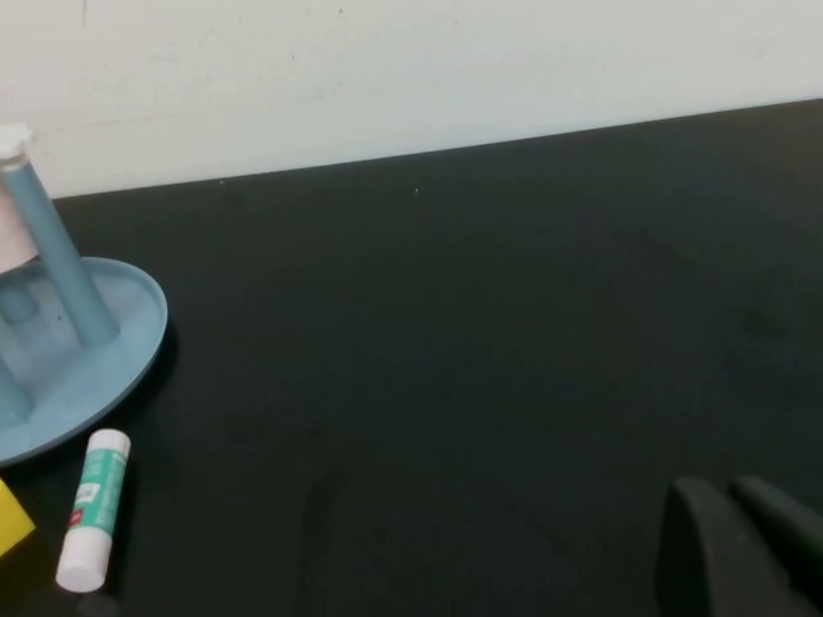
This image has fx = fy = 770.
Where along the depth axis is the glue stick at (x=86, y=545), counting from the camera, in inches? I'd estimate 12.7 in.
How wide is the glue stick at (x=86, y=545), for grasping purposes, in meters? Best guess: 0.018 m.
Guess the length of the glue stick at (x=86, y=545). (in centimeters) 7.7 cm end to end.
